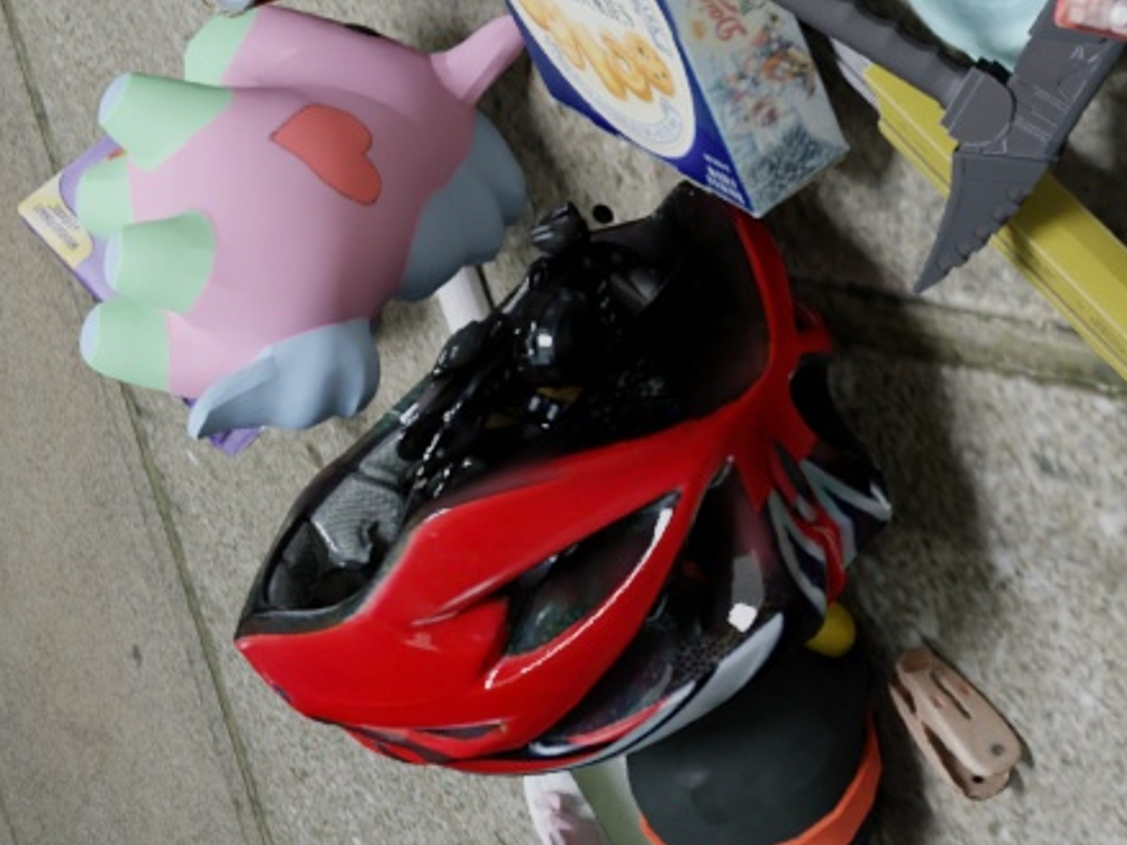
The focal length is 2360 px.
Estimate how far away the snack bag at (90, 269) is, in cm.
116.3
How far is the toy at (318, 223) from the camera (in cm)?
86.9
